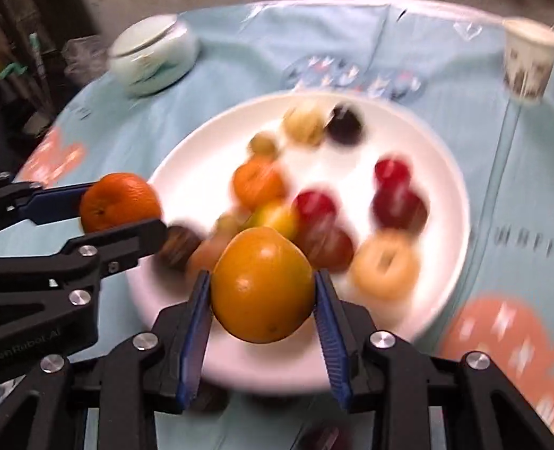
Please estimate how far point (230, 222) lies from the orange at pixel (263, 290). 13.4 cm
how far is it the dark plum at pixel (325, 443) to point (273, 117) 27.1 cm
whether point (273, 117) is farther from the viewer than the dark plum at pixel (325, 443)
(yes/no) Yes
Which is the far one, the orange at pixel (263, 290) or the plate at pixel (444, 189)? The plate
